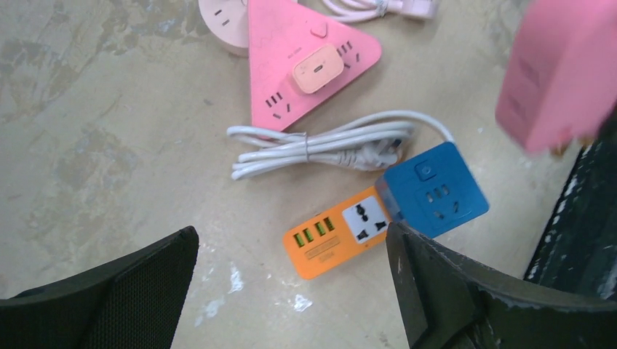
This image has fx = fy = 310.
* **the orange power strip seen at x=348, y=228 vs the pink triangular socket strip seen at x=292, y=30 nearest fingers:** The orange power strip.
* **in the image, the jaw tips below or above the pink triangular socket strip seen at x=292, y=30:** Below.
